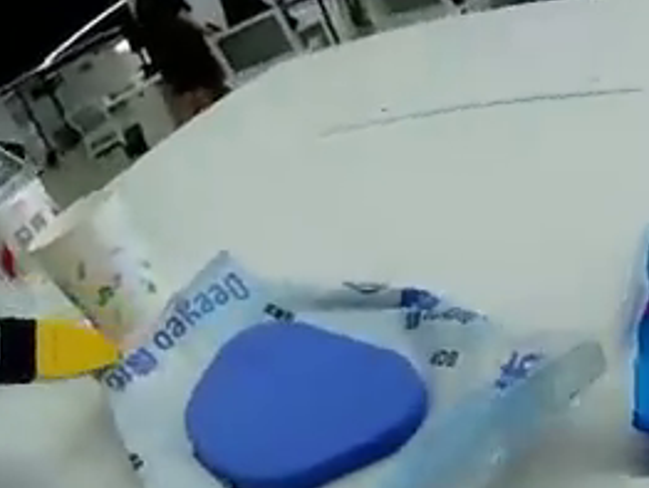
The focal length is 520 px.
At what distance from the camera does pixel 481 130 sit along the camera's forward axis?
0.376 m

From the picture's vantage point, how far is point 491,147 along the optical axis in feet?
1.124

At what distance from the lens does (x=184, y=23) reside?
3216 millimetres

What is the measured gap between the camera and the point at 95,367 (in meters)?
0.224

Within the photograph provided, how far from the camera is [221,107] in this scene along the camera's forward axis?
928 mm

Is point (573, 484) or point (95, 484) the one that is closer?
point (573, 484)

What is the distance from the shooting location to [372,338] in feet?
0.635

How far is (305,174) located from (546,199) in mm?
214

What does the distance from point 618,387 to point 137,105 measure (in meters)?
4.643

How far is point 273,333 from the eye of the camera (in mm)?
223

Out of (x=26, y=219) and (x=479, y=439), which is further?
(x=26, y=219)

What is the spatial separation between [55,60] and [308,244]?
234.18 inches

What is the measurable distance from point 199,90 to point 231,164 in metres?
3.155

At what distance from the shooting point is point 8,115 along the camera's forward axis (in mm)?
4897

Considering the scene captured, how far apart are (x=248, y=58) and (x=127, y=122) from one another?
6.910 feet

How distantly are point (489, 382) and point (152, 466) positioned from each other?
0.134m

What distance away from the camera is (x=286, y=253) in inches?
12.50

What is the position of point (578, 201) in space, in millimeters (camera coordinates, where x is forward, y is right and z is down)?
(248, 130, -26)

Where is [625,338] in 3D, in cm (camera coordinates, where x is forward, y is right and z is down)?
(16.3, 10.8, 3.0)

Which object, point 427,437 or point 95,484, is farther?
point 95,484

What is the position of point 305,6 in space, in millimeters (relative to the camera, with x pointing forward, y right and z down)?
(3414, -154, -1690)

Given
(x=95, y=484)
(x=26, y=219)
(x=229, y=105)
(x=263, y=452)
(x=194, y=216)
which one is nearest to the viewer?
(x=263, y=452)

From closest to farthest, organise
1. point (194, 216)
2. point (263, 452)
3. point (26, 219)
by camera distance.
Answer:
point (263, 452)
point (26, 219)
point (194, 216)
